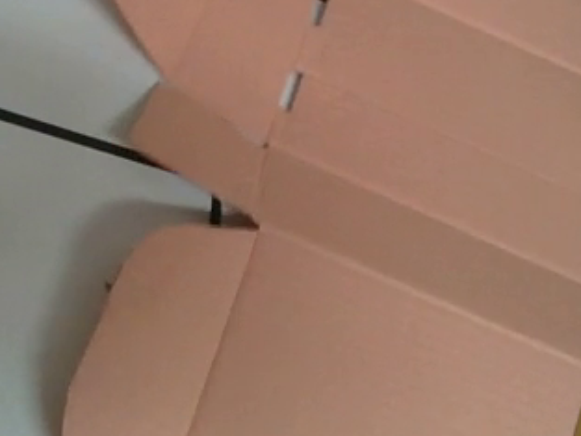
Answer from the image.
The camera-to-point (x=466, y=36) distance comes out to 34 cm.
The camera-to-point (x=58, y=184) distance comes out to 21 cm.
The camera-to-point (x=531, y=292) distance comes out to 30 cm.
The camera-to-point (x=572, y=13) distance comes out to 37 cm.
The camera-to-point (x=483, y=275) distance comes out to 29 cm.
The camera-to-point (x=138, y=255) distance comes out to 22 cm.
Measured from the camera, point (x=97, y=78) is 23 cm away.
